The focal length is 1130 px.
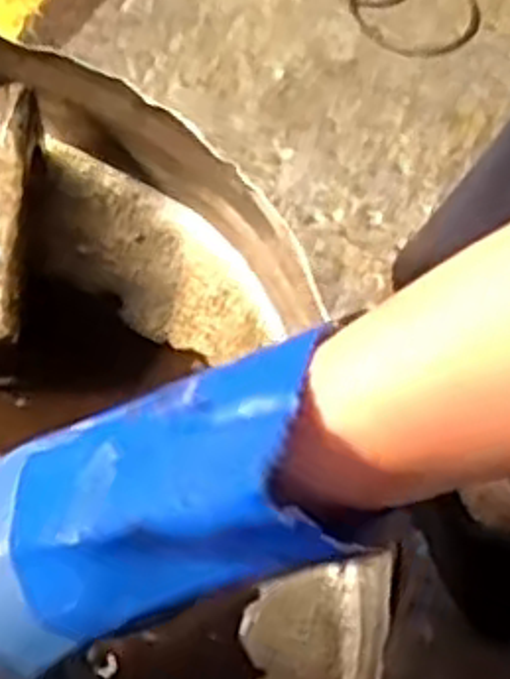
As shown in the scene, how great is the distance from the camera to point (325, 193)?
3.216 feet

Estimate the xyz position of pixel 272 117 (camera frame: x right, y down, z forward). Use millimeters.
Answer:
(17, -204, 1029)

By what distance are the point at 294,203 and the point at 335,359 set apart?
624 mm

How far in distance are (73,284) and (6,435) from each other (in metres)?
0.097

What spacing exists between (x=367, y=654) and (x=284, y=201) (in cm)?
53.8

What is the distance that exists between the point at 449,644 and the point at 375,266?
12.16 inches

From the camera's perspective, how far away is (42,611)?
1.246 ft

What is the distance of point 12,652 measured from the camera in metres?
0.387

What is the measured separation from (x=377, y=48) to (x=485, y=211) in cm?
40.1

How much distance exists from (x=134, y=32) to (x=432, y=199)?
320mm

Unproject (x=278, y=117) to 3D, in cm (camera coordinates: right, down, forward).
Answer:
(2.2, -20.3, 102.6)

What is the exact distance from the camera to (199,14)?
105.4cm

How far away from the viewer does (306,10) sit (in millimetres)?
1036

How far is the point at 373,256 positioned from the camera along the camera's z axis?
0.962 metres

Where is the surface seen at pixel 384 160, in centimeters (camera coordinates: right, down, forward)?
(11.3, -15.7, 99.2)

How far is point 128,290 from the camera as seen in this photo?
603 mm

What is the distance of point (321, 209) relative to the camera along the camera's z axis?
0.972m

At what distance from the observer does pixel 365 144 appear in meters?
0.997
